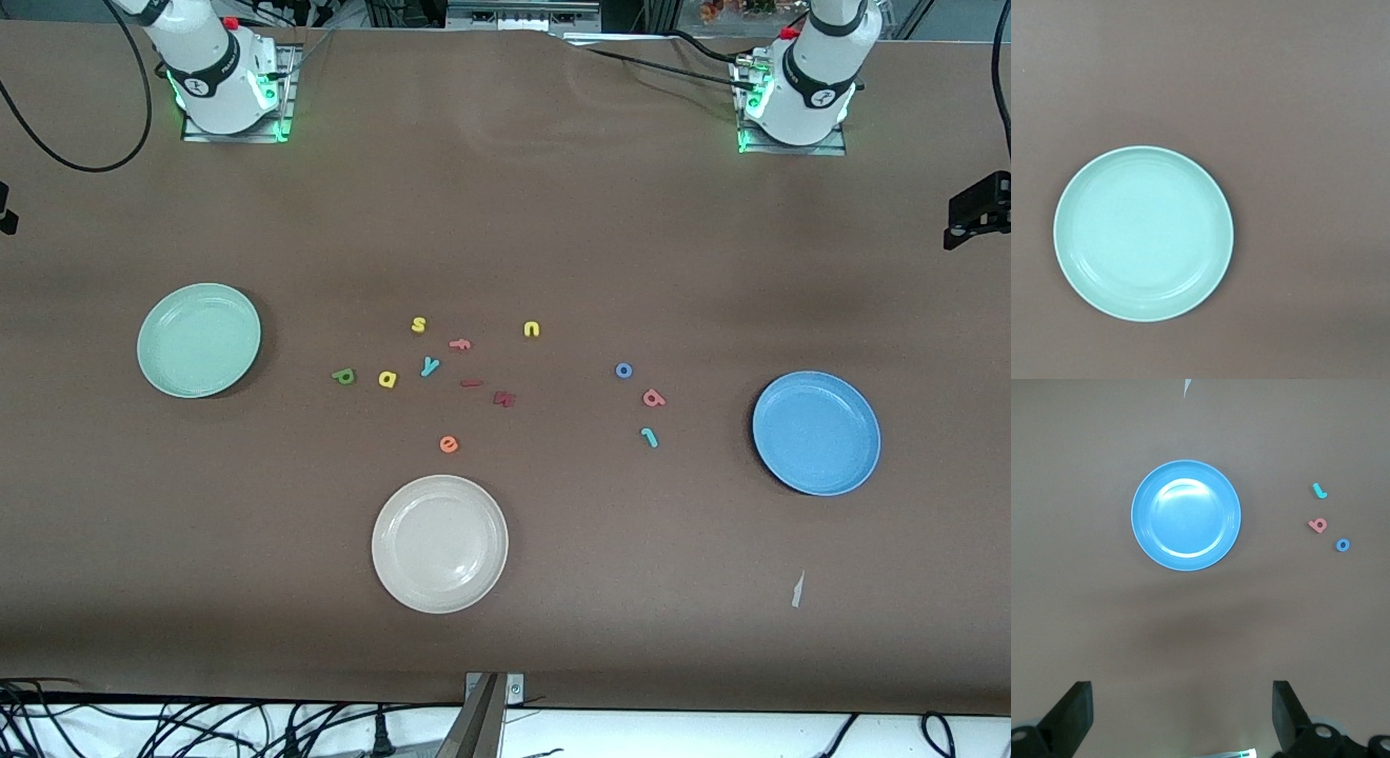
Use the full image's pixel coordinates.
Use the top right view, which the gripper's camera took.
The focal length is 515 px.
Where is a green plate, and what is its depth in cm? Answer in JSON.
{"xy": [1144, 232], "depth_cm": 58.7}
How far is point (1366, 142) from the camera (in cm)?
56.6
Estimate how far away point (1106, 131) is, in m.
0.574
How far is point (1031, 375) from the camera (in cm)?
62.8
